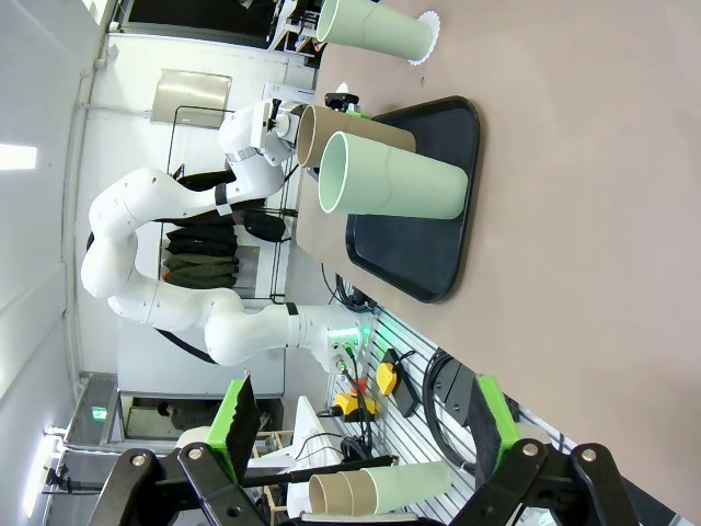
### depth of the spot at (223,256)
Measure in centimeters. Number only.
394.8

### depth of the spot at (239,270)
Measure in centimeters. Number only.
432.1

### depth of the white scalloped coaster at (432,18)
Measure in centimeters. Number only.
51.6

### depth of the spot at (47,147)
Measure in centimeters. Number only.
267.5

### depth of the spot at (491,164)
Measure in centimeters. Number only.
41.2

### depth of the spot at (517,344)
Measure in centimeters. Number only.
36.6

